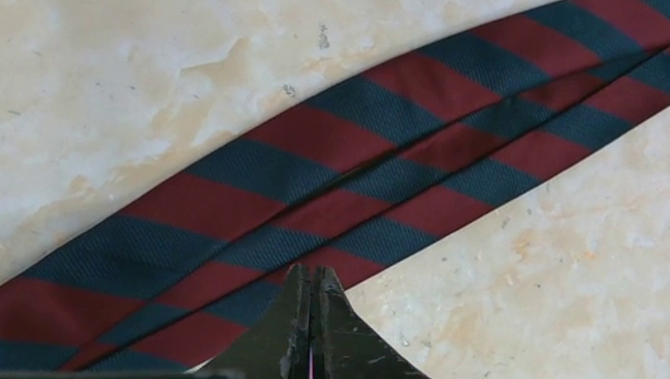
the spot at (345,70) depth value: 22.5 centimeters
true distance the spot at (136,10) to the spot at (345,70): 8.3 centimeters
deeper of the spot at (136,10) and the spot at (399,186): the spot at (399,186)
